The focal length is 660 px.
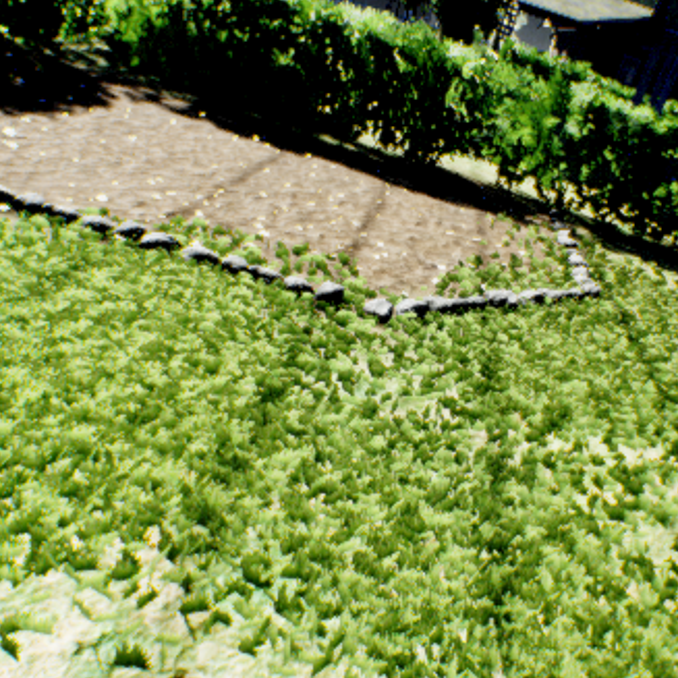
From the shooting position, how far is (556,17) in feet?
134

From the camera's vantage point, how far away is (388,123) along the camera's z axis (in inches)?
372

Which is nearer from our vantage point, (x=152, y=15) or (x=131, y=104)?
(x=131, y=104)

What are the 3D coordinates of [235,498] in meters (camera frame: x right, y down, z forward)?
(-0.42, 0.68, 2.96)

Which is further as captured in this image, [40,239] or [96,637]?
[40,239]

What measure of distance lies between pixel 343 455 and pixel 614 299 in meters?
4.46

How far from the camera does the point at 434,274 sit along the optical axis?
606 cm

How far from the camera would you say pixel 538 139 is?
9.93 metres

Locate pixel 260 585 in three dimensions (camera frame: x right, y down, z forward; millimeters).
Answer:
(-278, 922, 2598)

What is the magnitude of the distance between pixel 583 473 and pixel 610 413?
84 centimetres

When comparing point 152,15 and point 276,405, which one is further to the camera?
point 152,15

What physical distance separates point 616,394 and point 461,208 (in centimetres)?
444

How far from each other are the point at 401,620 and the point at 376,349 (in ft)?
6.91

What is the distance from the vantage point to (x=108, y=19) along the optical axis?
34.9 ft

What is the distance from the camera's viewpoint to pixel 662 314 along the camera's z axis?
6.54m

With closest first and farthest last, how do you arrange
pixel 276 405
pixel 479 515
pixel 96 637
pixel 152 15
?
pixel 96 637 < pixel 479 515 < pixel 276 405 < pixel 152 15

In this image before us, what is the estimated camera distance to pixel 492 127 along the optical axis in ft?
30.8

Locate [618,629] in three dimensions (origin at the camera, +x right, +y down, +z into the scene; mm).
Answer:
(1182, 1214, 2701)

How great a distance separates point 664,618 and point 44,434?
2.82m

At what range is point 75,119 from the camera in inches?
296

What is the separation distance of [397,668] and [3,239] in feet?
11.8

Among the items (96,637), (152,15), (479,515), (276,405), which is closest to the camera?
(96,637)

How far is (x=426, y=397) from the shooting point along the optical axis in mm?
4019
